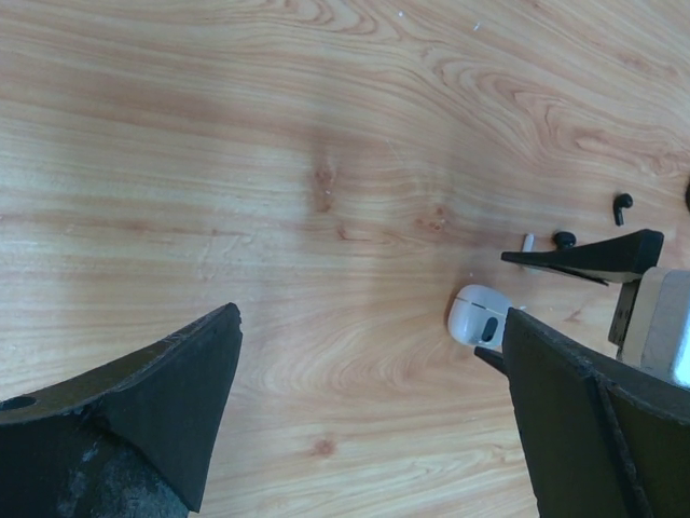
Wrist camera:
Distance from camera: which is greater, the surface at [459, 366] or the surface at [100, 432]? surface at [459, 366]
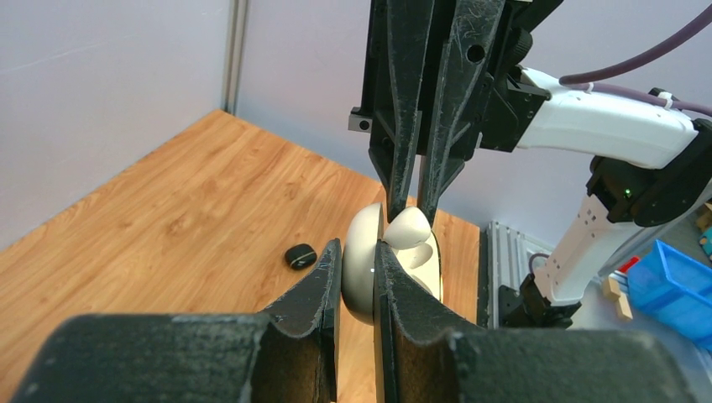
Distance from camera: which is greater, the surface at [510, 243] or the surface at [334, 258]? surface at [510, 243]
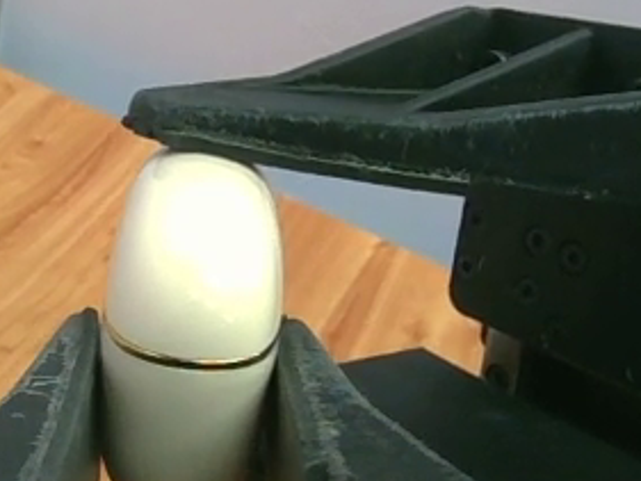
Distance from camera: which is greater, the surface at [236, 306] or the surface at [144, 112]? surface at [144, 112]
